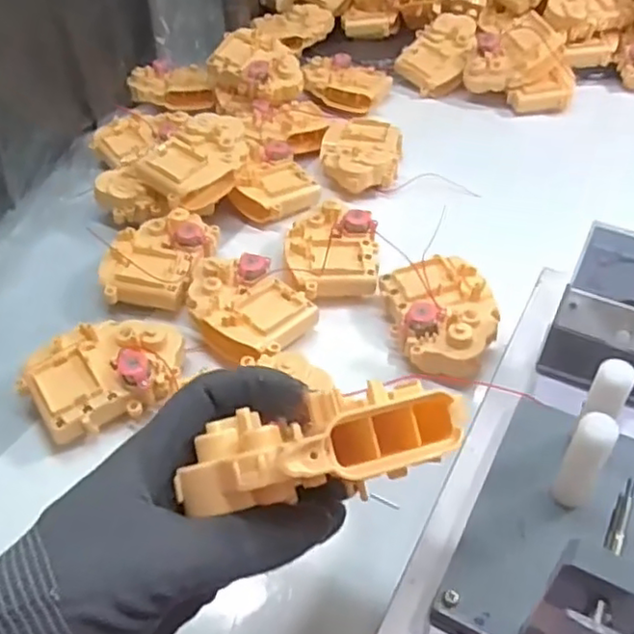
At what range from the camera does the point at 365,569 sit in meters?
0.342

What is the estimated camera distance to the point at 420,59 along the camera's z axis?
0.712 m

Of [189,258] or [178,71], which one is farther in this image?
[178,71]

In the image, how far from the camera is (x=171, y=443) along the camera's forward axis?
23.5cm

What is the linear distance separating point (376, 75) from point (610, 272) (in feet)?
1.534

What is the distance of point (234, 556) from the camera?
8.21 inches

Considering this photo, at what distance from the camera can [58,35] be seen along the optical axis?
0.572 metres

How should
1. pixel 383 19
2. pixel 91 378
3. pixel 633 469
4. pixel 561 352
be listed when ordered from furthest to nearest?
pixel 383 19 > pixel 91 378 > pixel 561 352 > pixel 633 469

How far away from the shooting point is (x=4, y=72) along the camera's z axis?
1.708 ft

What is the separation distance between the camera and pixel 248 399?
24.4 cm

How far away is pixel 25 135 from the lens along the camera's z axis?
21.40 inches

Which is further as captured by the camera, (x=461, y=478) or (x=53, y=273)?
(x=53, y=273)

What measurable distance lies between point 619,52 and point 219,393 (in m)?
0.674

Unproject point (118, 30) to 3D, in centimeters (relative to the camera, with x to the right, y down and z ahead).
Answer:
(-20.3, -29.4, 66.1)

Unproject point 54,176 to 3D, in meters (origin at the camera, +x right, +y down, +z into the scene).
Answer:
(-0.242, -0.129, 0.595)

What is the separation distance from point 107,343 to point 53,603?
244 mm

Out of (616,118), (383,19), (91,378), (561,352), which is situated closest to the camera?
(561,352)

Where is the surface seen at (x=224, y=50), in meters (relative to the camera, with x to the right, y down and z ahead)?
(-0.093, -0.271, 0.655)

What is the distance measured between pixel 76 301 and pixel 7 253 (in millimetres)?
73

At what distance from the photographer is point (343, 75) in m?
0.693

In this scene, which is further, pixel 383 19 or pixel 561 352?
pixel 383 19

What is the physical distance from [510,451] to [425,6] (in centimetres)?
60.9
